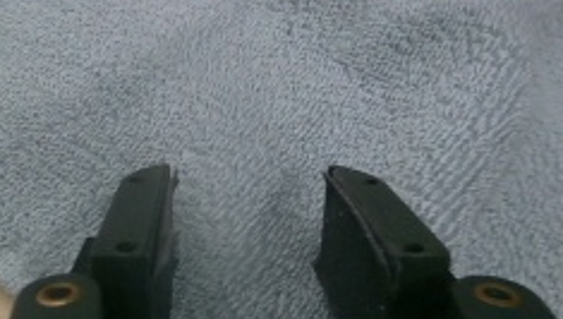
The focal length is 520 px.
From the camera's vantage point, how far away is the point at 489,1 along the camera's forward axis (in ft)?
0.522

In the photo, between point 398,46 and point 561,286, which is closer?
point 561,286

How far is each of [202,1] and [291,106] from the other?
0.048 metres

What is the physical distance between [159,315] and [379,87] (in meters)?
0.085

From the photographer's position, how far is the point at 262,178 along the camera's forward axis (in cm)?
10.7

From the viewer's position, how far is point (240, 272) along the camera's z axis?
0.093m

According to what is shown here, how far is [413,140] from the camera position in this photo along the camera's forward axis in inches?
4.82

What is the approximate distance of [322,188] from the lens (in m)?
0.108

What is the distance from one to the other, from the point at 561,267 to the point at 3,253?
10.4cm

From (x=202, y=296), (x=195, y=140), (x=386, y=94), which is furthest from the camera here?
(x=386, y=94)

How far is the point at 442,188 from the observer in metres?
0.113

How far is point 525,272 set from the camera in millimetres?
106

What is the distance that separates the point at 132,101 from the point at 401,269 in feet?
0.239

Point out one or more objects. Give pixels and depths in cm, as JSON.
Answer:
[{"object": "terry cloth", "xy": [362, 44], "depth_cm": 14.6}]

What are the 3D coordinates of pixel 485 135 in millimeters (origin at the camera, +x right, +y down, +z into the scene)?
(44, -5, 124)

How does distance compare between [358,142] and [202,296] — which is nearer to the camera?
[202,296]

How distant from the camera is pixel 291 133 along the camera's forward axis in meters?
0.118

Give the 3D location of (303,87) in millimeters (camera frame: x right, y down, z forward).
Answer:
(5, -18, 131)
